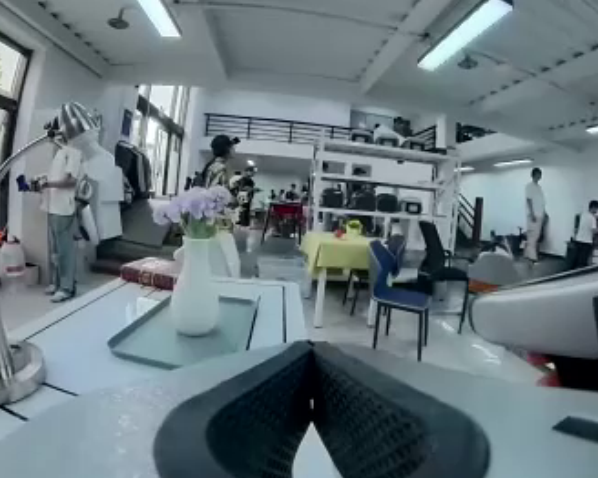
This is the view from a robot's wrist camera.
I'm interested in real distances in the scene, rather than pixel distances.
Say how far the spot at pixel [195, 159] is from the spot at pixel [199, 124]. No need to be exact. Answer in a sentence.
The distance of the spot at pixel [195, 159] from the spot at pixel [199, 124] is about 0.6 m.
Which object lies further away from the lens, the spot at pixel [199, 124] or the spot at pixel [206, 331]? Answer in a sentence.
Between the spot at pixel [199, 124] and the spot at pixel [206, 331], the one lying at greater depth is the spot at pixel [199, 124].
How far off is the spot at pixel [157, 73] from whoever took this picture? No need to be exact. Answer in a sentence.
The camera is separated from the spot at pixel [157, 73] by 3.1 m.
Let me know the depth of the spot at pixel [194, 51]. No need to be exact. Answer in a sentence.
The picture puts the spot at pixel [194, 51] at a depth of 2.7 m.
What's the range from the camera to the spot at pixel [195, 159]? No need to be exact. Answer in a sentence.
In this image, the depth of the spot at pixel [195, 159] is roughly 4.6 m.
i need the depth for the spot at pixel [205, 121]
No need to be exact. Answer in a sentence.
The distance between the lens and the spot at pixel [205, 121] is 4.5 m.
